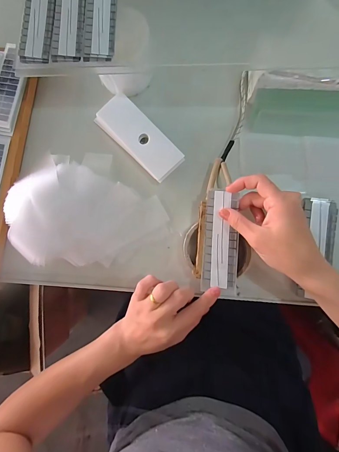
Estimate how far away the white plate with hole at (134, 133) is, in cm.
40.2
